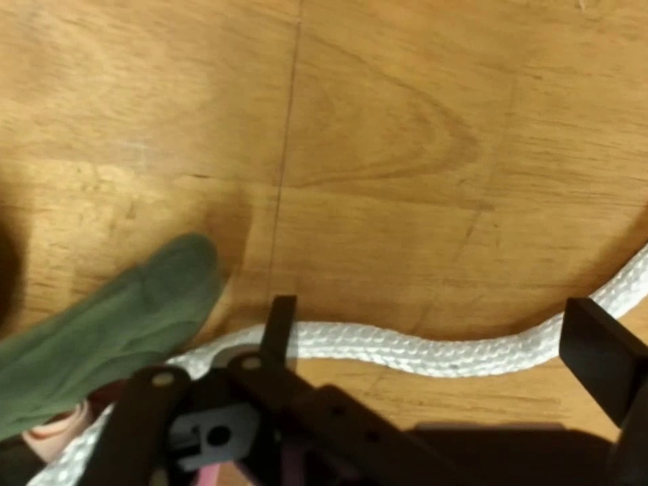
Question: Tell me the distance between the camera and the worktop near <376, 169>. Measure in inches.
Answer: 7.2 inches

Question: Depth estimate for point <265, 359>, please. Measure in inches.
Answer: 4.6 inches

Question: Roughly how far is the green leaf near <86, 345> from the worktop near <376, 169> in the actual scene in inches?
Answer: 4.4 inches

